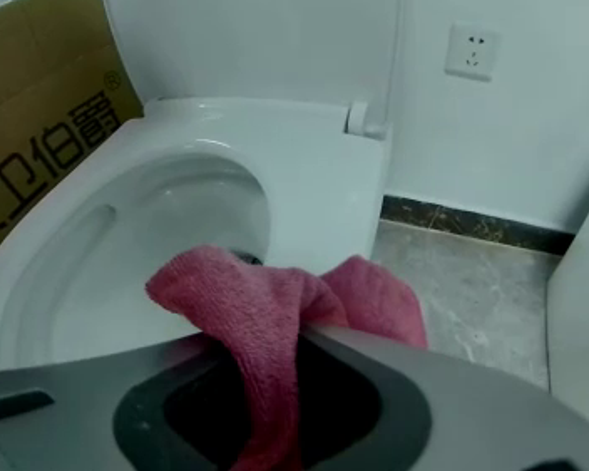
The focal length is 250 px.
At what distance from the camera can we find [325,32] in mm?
184

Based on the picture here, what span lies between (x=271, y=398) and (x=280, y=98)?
0.885ft

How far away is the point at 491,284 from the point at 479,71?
0.495 metres

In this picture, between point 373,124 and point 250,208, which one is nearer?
point 373,124

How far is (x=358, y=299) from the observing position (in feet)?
0.386

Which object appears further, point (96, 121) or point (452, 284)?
point (452, 284)

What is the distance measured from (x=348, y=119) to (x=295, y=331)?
0.206m

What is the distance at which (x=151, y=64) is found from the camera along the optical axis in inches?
10.37

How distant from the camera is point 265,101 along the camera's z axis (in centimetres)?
25.9

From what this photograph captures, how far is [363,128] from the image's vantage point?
22.5cm

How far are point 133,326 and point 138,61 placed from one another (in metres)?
0.369

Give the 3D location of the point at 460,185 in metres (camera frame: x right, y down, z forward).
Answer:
(0.398, -0.109, 0.538)

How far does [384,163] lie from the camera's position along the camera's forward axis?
0.206m

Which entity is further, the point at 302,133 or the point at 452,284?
the point at 452,284

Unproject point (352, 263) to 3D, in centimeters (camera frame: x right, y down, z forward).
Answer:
(2.9, 1.5, 12.7)

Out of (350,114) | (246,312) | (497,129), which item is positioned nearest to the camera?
(246,312)

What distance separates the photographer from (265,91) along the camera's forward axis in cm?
25.3

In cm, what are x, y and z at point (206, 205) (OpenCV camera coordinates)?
(-13.7, -4.5, 37.7)

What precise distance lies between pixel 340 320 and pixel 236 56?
0.896 ft

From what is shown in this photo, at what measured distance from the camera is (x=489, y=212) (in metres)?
0.563

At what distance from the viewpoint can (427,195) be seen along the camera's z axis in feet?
1.951

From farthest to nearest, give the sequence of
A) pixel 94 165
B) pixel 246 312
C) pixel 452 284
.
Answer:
pixel 452 284, pixel 94 165, pixel 246 312

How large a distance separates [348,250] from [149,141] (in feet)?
0.876
